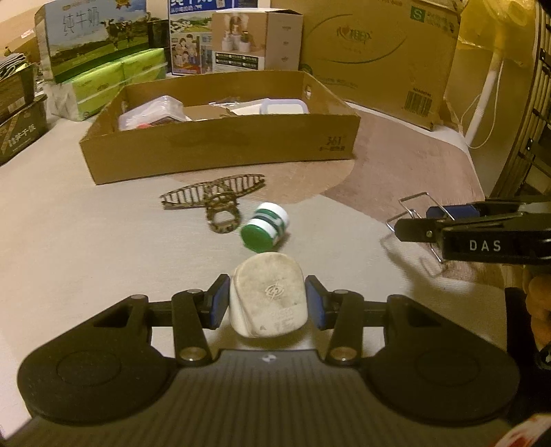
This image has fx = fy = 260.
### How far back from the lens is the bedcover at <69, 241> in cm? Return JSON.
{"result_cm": 20.2}

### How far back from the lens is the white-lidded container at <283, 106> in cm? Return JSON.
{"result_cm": 30.7}

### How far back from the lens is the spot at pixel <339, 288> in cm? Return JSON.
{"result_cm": 19.4}

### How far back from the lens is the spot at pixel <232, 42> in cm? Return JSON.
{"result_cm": 39.3}

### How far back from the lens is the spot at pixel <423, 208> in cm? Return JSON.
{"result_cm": 26.9}

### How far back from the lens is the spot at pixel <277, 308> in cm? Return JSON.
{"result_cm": 13.2}

